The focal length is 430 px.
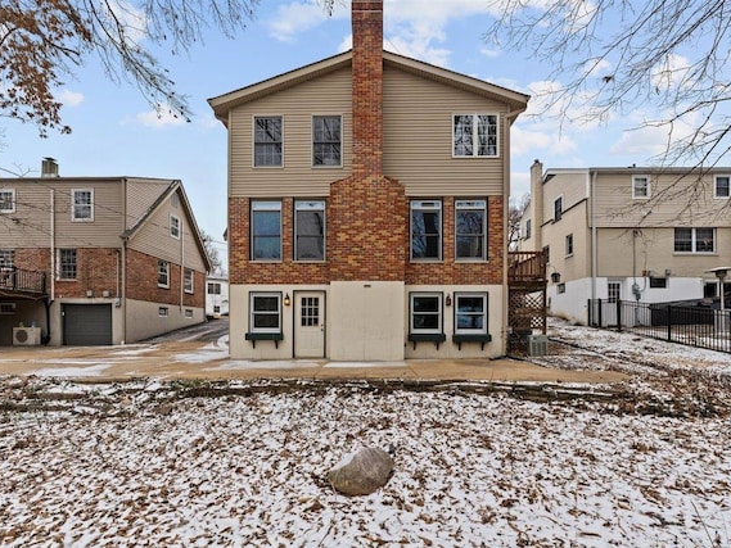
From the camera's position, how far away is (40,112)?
9993mm

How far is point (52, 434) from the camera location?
20.4 feet

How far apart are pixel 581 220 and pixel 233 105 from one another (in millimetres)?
16218

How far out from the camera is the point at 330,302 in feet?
36.7

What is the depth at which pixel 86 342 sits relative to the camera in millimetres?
17847

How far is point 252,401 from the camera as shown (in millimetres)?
7345

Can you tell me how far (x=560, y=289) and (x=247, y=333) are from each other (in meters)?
17.9

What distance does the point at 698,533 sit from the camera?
371 centimetres

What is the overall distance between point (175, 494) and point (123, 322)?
50.6 ft

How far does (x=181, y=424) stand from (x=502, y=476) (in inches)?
182

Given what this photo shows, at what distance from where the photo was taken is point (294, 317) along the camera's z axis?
1155cm

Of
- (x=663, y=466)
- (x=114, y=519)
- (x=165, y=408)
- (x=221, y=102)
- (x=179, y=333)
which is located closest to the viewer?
(x=114, y=519)

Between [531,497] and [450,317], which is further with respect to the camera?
[450,317]

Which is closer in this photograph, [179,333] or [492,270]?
[492,270]

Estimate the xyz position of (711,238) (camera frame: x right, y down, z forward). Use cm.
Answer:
(1570, -164, 1958)

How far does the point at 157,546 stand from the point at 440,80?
1161cm

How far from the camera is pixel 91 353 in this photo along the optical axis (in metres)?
14.1

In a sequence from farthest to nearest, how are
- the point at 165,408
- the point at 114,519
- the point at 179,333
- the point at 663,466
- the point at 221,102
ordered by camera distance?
the point at 179,333
the point at 221,102
the point at 165,408
the point at 663,466
the point at 114,519

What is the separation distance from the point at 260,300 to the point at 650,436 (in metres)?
9.01

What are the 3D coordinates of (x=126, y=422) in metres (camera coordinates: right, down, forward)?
(-3.69, 2.30, 6.58)

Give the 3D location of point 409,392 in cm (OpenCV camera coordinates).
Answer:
(79, 214, 778)

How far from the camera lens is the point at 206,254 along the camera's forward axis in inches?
1011

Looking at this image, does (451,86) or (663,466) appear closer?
(663,466)
